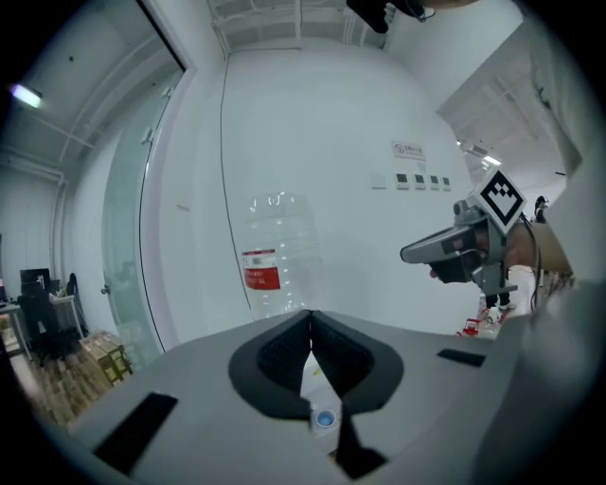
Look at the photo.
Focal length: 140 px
<question>Give me the range from the camera to the surface at column 416, row 215. Answer in a sentence.</question>
<answer>It's 0.672 meters away.</answer>
<question>From the camera, how far is the surface at column 332, row 185? Tell me briefly.</question>
<answer>Looks like 0.659 meters.</answer>
<question>Estimate depth: the surface at column 227, row 216. Tell me briefly.</question>
<answer>Roughly 0.636 meters from the viewpoint.</answer>
<question>Give me the range from the camera to the surface at column 290, row 141. Tell me briefly.</question>
<answer>Close to 0.654 meters.</answer>
